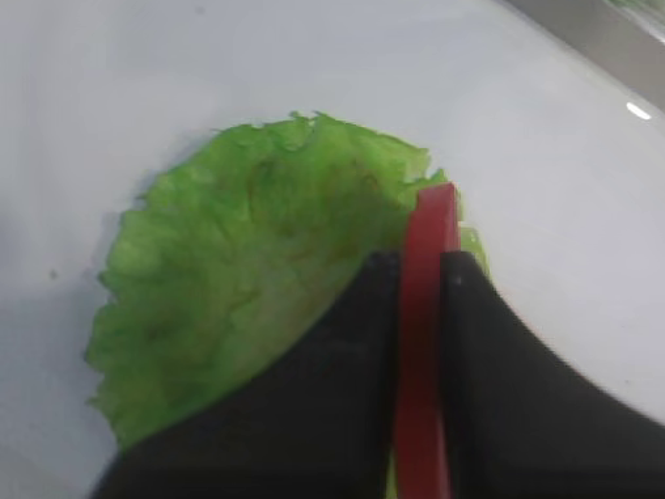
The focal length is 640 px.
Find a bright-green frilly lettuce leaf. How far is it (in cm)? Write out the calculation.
Location: (254, 269)
Edges: (99, 374), (370, 128)
Size in pixels = √((370 − 99)² + (374 − 128)²) = 366 px
Physical size ≈ 10.1 cm
Distance from the camera = focal length × physical size / size in pixels = 640 × 10.1 / 366 = 17.7 cm
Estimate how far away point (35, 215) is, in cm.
19.7
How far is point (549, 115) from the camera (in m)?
0.228
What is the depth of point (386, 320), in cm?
9.3
